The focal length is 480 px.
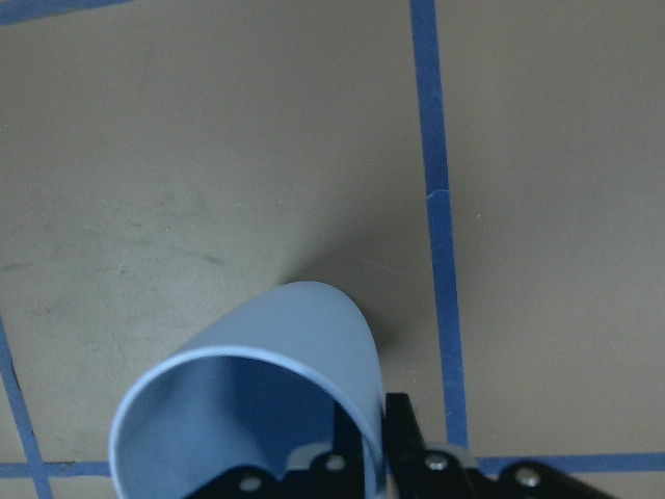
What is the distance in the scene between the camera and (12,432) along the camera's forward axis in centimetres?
27.2

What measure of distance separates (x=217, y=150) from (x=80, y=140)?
0.068 metres

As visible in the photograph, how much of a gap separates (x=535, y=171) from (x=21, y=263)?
25.3 cm

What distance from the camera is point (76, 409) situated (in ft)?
0.861

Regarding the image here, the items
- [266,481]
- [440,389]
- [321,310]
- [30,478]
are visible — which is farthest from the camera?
[30,478]

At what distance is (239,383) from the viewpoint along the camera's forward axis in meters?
0.211

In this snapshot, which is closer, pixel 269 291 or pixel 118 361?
pixel 269 291

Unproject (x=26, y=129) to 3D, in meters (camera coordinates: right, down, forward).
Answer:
(-0.148, -0.058, 0.231)

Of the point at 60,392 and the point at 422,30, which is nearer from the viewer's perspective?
the point at 422,30

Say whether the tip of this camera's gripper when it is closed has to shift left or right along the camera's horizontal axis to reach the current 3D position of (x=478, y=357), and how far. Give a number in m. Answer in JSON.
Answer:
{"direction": "right", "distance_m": 0.055}

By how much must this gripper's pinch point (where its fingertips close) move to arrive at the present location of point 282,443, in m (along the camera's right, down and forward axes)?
(-0.033, 0.022, 0.039)

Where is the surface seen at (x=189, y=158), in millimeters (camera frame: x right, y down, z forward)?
(-67, -42, 223)

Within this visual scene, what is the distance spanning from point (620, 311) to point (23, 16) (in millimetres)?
300

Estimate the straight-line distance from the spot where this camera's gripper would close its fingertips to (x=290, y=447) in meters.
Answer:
0.053

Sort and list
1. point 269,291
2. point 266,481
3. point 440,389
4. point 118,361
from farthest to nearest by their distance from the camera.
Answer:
1. point 118,361
2. point 440,389
3. point 269,291
4. point 266,481

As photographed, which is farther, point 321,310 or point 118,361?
point 118,361

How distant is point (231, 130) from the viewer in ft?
0.714

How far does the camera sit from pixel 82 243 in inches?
9.46

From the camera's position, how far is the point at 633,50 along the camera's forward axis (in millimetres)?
190

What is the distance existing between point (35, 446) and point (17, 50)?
21.1cm

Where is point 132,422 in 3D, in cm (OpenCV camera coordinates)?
(-6.1, 5.2, 14.6)

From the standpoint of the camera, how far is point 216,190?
0.738ft

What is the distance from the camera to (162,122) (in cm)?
22.1

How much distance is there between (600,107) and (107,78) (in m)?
0.214

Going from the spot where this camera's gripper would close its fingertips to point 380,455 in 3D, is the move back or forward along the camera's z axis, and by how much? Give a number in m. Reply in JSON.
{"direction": "back", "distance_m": 0.032}

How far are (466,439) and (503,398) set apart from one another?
1.10 inches

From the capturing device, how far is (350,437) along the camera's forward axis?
128mm
